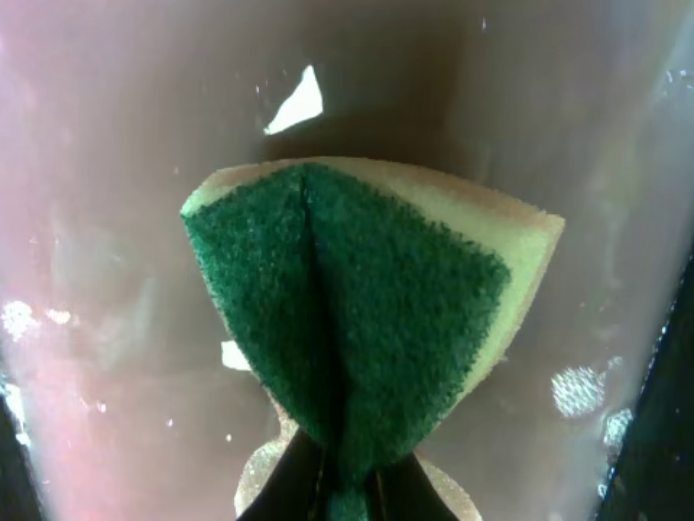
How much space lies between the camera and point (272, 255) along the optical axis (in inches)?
2.95

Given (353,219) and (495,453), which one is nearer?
(353,219)

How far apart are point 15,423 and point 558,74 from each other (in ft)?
0.560

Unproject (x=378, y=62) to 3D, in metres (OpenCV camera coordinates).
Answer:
(0.006, -0.040, 0.094)

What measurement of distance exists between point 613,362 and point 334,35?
103 mm

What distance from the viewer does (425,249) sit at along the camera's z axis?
0.224ft

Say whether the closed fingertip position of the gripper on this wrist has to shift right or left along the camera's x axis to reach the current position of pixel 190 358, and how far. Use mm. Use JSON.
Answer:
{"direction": "left", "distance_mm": 42}

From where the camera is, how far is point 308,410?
0.074 metres

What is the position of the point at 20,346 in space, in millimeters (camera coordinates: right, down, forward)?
(-89, 24, 128)

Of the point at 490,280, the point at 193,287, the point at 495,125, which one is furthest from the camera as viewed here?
the point at 193,287

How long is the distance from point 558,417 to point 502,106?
8.5cm

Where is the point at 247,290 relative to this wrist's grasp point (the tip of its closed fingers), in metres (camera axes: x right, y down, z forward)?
(-0.016, -0.030, -0.019)

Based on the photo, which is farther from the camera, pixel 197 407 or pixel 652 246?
pixel 197 407

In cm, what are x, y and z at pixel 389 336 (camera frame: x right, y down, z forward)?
(0.6, 1.1, 7.1)

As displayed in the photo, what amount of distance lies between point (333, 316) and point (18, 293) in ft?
0.311

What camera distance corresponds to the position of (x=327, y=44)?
0.304 feet

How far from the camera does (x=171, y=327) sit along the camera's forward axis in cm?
12.3

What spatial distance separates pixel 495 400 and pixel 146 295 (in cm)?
9.6

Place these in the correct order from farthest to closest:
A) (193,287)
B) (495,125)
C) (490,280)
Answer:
(193,287) → (495,125) → (490,280)

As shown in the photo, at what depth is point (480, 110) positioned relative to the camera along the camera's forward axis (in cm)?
9.6

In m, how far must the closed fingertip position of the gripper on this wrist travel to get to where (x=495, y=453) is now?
0.062

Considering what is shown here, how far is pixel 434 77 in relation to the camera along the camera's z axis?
0.309 ft

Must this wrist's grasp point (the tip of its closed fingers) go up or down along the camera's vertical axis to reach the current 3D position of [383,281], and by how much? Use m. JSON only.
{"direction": "up", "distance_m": 0.031}

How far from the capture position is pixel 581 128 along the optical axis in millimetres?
97

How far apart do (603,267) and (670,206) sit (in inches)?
0.74

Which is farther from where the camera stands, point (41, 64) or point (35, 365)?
point (35, 365)

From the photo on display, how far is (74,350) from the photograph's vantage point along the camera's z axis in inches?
5.03
